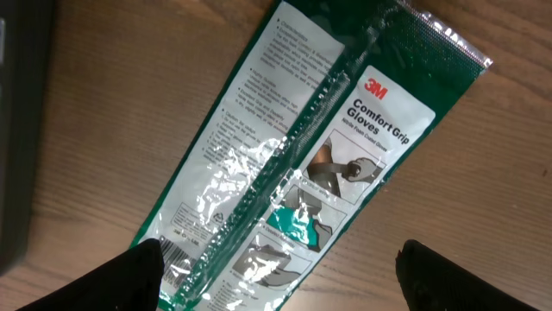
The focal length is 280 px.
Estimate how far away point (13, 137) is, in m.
0.183
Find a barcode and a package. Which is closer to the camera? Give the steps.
Barcode: at (178, 260), depth ≈ 22.4 cm
Package: at (355, 70), depth ≈ 17.9 cm
Comparison: 17.9 < 22.4
Closer: package
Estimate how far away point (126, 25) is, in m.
0.189
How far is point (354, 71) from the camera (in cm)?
17.9
